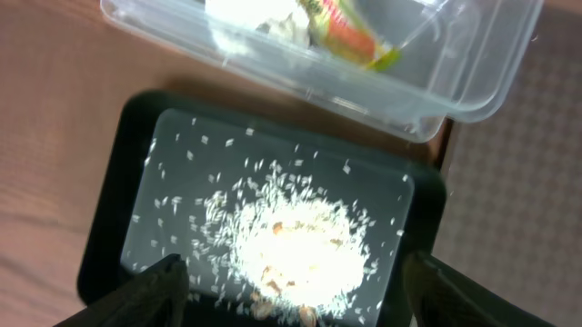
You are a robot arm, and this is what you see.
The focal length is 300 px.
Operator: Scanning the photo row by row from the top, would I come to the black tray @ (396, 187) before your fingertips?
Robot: yes
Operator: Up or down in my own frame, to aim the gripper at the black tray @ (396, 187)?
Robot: down
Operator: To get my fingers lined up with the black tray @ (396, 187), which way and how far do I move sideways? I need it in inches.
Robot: right by 3.8 in
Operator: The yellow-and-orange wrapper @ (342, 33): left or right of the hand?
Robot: right
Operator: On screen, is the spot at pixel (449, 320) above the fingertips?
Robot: no
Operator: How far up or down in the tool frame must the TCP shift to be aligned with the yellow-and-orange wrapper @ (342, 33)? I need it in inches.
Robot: up by 2.4 in
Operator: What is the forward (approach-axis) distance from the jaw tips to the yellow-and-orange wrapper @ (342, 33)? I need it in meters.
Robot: 0.212 m
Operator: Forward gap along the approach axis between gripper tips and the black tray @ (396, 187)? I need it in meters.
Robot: 0.167 m
